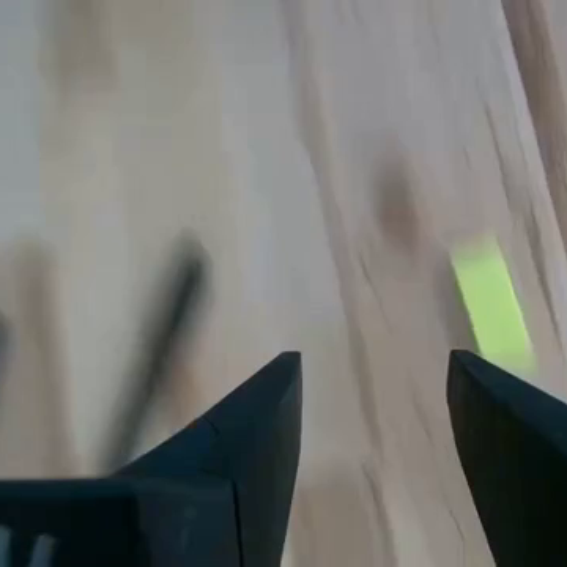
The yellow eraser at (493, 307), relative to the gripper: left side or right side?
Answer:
Right.
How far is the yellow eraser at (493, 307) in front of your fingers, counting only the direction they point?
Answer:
3.6 inches.
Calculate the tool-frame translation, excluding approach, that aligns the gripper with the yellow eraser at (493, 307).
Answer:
2.1 inches right; 0.9 inches down.
